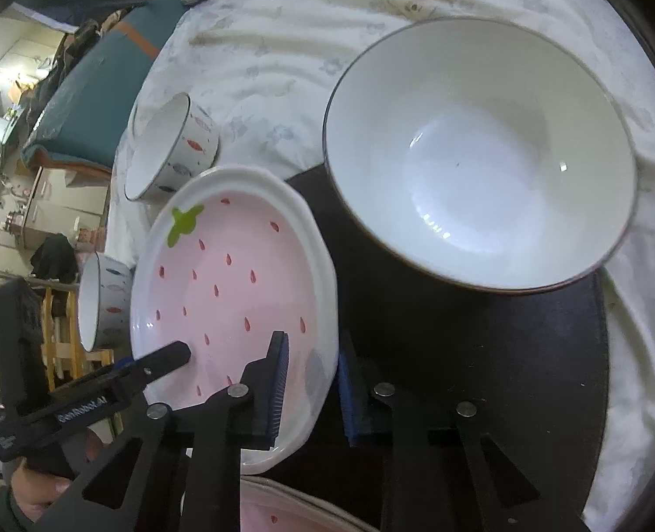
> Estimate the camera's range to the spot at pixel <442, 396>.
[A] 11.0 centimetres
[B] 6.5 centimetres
A
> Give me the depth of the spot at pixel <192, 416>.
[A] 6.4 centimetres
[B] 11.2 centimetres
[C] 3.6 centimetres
A
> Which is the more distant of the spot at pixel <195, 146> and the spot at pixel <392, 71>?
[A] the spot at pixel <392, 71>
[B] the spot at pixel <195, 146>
B
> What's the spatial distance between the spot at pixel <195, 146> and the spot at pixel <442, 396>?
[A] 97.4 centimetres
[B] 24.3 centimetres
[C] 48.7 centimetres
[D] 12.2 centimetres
B
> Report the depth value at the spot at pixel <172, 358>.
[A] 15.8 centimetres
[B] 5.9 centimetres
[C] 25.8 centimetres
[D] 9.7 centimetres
A
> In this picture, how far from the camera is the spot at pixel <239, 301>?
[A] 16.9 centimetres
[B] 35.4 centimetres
A
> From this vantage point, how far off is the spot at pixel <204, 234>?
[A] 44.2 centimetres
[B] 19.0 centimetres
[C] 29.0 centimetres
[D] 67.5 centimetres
B
